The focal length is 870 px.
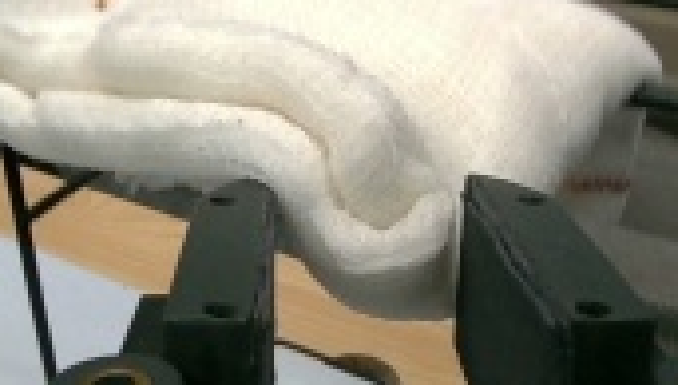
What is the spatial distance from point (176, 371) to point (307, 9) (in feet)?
0.34

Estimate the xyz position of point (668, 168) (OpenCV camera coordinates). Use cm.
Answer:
(69.0, -5.0, 184.8)

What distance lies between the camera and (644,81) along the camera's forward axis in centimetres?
17.2

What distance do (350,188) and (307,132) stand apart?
0.039ft

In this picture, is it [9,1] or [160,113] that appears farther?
[9,1]

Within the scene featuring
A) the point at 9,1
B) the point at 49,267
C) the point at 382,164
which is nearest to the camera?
the point at 382,164

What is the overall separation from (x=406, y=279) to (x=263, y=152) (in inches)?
1.10

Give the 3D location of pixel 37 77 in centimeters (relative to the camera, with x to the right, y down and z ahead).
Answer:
(-5.8, -2.2, 16.2)

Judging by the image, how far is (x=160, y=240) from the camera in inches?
23.15

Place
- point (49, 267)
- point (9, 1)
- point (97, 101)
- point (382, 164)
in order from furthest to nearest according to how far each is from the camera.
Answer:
1. point (49, 267)
2. point (9, 1)
3. point (97, 101)
4. point (382, 164)

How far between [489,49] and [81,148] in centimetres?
7.3

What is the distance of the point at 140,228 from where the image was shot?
0.60 meters

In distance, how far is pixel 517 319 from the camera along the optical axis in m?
0.08

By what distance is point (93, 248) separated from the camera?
1.893 ft

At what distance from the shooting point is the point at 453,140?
133 millimetres

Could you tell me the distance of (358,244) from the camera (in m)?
0.12

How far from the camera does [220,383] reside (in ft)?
0.24

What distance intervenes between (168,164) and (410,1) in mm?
55

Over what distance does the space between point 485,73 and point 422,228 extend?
0.03 meters

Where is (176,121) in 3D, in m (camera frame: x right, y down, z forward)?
(-0.026, -0.012, 0.138)

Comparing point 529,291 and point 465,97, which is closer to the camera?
point 529,291

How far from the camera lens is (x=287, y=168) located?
0.12 m
